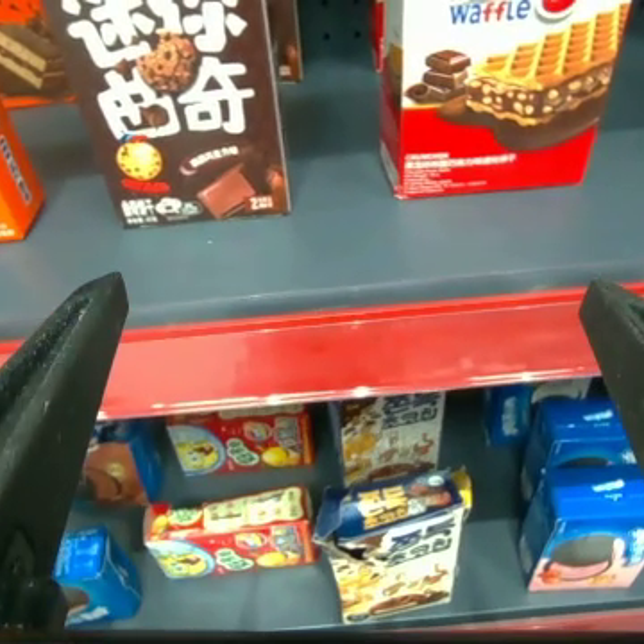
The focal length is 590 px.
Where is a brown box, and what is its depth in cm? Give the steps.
Position in the image: (170, 65)
Edges: (83, 115), (274, 95)
Apparent size = √((274 − 83)² + (115 − 95)²) = 192 px
True size ≈ 8.8 cm
Distance = focal length × true size / apparent size = 590 × 8.8 / 192 = 27.0 cm
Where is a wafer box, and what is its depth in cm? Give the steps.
Position in the image: (496, 72)
Edges: (381, 99), (605, 99)
Apparent size = 605 − 381 = 224 px
True size ≈ 10.6 cm
Distance = focal length × true size / apparent size = 590 × 10.6 / 224 = 27.9 cm
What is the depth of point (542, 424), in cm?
55.5
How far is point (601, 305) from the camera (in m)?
0.118
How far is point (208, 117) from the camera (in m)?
0.268
